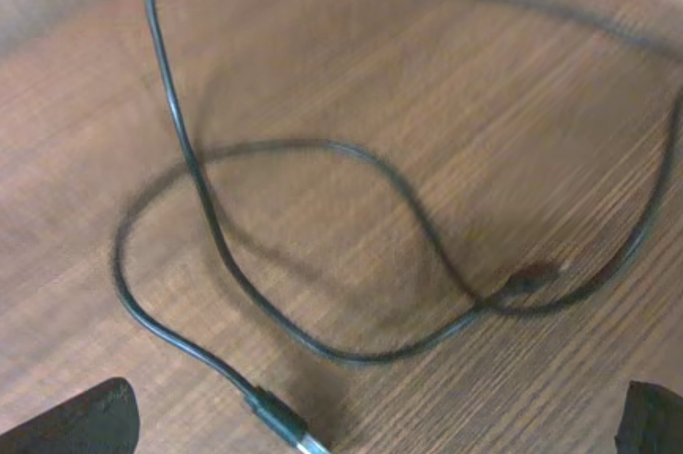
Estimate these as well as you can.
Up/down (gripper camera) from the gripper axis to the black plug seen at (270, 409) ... down
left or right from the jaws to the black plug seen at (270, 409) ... left
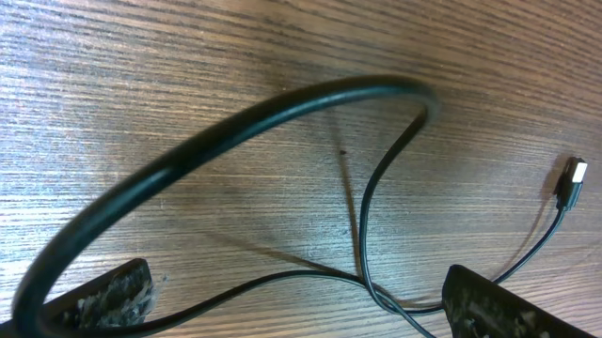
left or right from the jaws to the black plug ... right
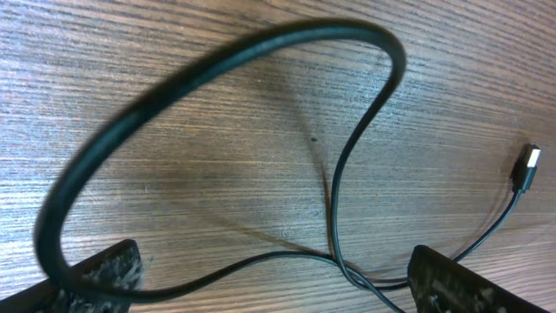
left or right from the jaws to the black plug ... right
